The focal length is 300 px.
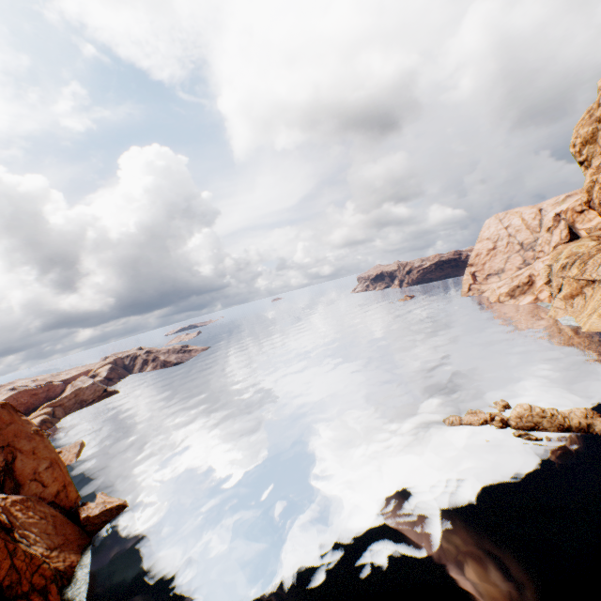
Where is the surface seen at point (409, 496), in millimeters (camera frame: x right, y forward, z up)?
(11411, 31344, -20422)

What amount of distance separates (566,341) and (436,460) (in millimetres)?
41520

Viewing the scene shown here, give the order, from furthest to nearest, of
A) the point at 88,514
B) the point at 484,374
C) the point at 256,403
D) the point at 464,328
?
1. the point at 464,328
2. the point at 256,403
3. the point at 484,374
4. the point at 88,514

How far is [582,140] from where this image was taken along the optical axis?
22.2 metres

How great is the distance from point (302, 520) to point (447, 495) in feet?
49.6

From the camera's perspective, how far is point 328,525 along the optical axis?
30.5 m

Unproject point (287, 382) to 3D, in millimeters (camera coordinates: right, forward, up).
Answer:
(-3161, 74938, -20491)

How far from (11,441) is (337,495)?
45736 mm

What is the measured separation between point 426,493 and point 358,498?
7.18 metres

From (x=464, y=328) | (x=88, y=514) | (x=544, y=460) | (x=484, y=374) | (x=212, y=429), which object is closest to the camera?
(x=544, y=460)

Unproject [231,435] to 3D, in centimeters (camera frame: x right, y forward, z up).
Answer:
(-1273, 5541, -2485)

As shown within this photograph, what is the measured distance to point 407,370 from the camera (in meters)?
62.8

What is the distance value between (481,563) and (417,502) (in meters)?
7.36

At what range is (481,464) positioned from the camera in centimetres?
3300

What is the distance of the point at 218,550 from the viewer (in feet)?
102

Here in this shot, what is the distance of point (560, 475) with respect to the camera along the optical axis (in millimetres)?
29016

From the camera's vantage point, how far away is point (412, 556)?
994 inches

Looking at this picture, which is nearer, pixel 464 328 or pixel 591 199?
pixel 591 199

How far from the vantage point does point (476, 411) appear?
136ft

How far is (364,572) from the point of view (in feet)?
82.1

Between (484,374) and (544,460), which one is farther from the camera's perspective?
(484,374)

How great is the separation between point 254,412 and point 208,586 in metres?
35.0

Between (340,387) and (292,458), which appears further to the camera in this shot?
(340,387)
